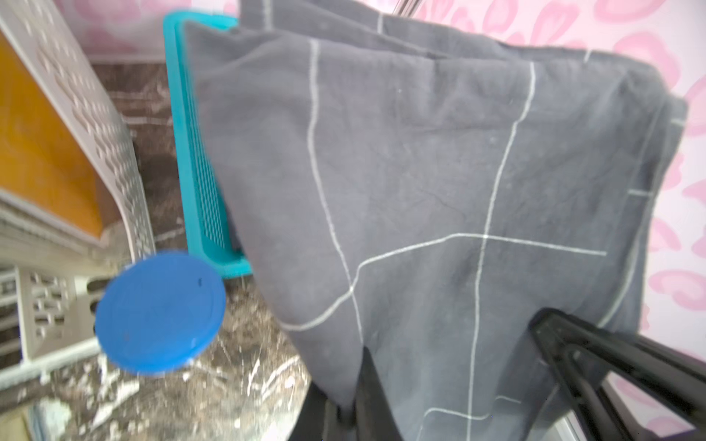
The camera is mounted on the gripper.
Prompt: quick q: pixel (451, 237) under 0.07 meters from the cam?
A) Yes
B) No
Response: B

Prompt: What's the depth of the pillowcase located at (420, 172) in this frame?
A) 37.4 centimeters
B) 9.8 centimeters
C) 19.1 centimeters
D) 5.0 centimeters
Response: B

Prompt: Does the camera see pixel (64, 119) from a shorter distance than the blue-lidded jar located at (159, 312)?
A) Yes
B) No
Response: B

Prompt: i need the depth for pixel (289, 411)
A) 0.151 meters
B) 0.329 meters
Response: B

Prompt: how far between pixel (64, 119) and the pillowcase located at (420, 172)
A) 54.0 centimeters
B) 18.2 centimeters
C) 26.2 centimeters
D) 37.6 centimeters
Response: C

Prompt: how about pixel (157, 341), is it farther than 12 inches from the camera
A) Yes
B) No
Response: B

